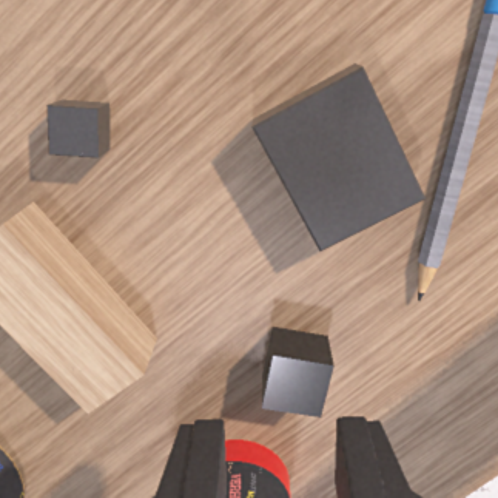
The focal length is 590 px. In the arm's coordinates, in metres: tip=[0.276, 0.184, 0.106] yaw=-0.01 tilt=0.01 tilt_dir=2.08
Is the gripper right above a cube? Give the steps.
Cube: pixel (296, 372)
Spot straight below the gripper: (273, 255)
Offset right in the image: about 0.008 m
Offset up in the image: about -0.042 m
Image right, in the arm's axes = (cos(yaw), sin(yaw)) = (cos(-0.01), sin(-0.01)) = (1.000, -0.010)
Image up, in the arm's axes = (-sin(yaw), cos(yaw)) = (0.010, 1.000)
Move = offset right * image right + offset up * image up = 0.008 * (1.000, -0.010) + (-0.042) * (0.010, 1.000) = (0.008, -0.042) m
Goal = tip + move = (0.276, 0.184) + (0.008, -0.042) = (0.284, 0.142) m
Length of the move = sqrt(0.008^2 + (-0.042)^2) = 0.043 m
Lined up (within 0.02 m)? 0.043 >= 0.02, so no
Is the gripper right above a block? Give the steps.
Block: pixel (338, 158)
Spot straight below the gripper: (273, 255)
Offset right in the image: about 0.025 m
Offset up in the image: about 0.046 m
Image right, in the arm's axes = (cos(yaw), sin(yaw)) = (cos(-0.01), sin(-0.01)) = (1.000, -0.010)
Image up, in the arm's axes = (-sin(yaw), cos(yaw)) = (0.010, 1.000)
Move = offset right * image right + offset up * image up = 0.025 * (1.000, -0.010) + 0.046 * (0.010, 1.000) = (0.025, 0.046) m
Goal = tip + move = (0.276, 0.184) + (0.025, 0.046) = (0.301, 0.230) m
Length of the move = sqrt(0.025^2 + 0.046^2) = 0.052 m
Lined up (within 0.02 m)? 0.052 >= 0.02, so no
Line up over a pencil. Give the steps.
Pencil: pixel (466, 125)
Spot straight below the gripper: (273, 255)
Offset right in the image: about 0.074 m
Offset up in the image: about 0.055 m
Image right, in the arm's axes = (cos(yaw), sin(yaw)) = (cos(-0.01), sin(-0.01)) = (1.000, -0.010)
Image up, in the arm's axes = (-sin(yaw), cos(yaw)) = (0.010, 1.000)
Move = offset right * image right + offset up * image up = 0.074 * (1.000, -0.010) + 0.055 * (0.010, 1.000) = (0.075, 0.054) m
Goal = tip + move = (0.276, 0.184) + (0.075, 0.054) = (0.351, 0.238) m
Length of the move = sqrt(0.075^2 + 0.054^2) = 0.092 m
Lined up to begin with (within 0.02 m)? 0.092 >= 0.02, so no
